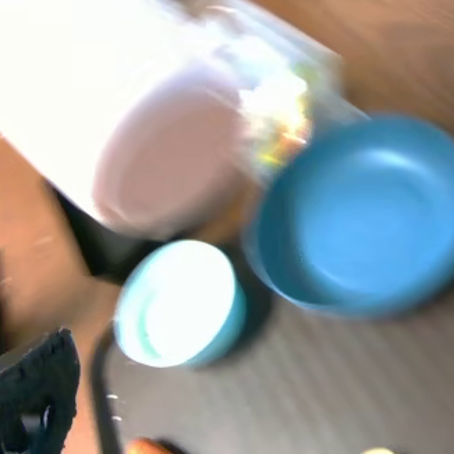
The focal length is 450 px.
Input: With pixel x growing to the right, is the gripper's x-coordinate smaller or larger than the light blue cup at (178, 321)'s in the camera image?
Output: Larger.
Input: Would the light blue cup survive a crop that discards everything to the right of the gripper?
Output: Yes.
